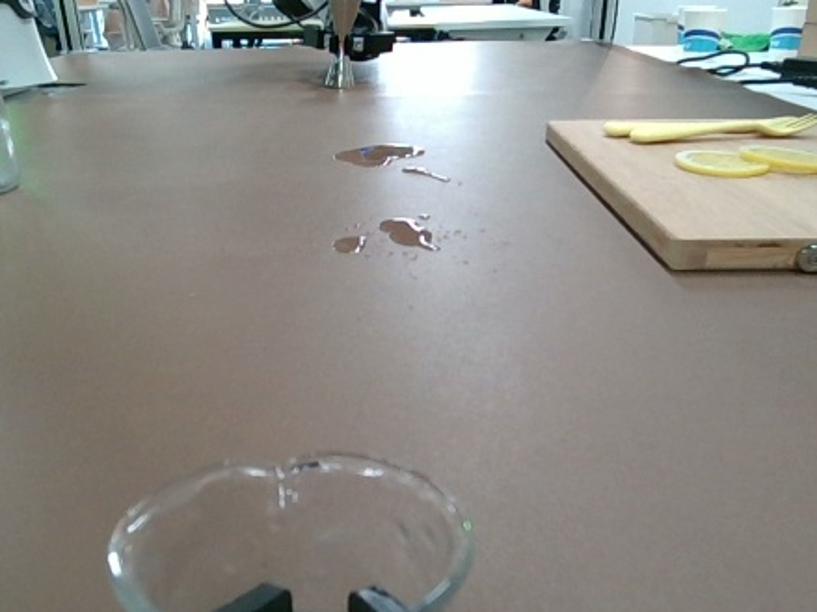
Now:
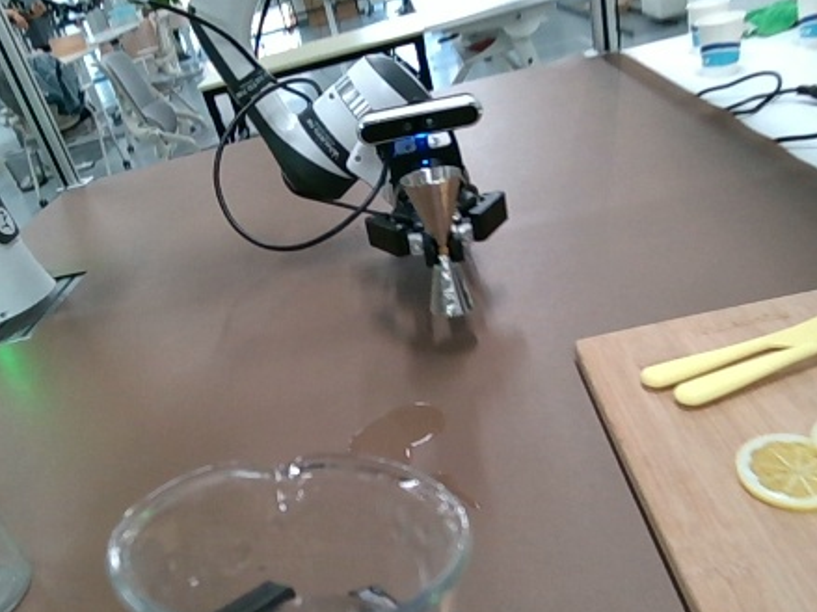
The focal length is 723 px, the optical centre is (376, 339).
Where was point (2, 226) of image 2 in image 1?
[23, 0]
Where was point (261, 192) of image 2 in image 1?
[266, 67]
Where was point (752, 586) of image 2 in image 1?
[678, 194]
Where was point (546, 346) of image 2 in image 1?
[520, 133]
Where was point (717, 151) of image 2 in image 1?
[686, 82]
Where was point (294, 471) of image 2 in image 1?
moved
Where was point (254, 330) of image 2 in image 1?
[251, 112]
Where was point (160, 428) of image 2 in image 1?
[155, 140]
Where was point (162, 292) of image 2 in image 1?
[163, 95]
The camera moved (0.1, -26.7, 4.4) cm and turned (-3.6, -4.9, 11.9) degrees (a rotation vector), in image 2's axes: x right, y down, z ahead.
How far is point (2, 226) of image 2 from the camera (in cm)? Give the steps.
Same point in image 1: (23, 0)
Lens distortion: small
With the camera's turn undone = (23, 0) rotated by (3.6, 4.9, -11.9) degrees = (23, 33)
Disparity in y = 33 − 226 = -193 px
Pixels from centre = 33 − 339 = -306 px
Depth = (focal length × move down − pixels from centre × move ahead) ÷ disparity = (723 × (-26.7) − (-306) × 4.4) ÷ (-193) = (-19304.1 − (-1346.4)) ÷ (-193) = -17957.7 ÷ (-193) = 93.0 cm
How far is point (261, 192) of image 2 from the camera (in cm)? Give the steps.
Same point in image 1: (266, 67)
Lens distortion: small
With the camera's turn undone = (266, 67) rotated by (3.6, 4.9, -11.9) degrees = (267, 41)
Disparity in y = 41 − 192 = -151 px
Pixels from centre = 41 − 339 = -298 px
Depth = (focal length × move down − pixels from centre × move ahead) ÷ disparity = (723 × (-26.7) − (-298) × 4.4) ÷ (-151) = (-19304.1 − (-1311.2)) ÷ (-151) = -17992.9 ÷ (-151) = 119.2 cm
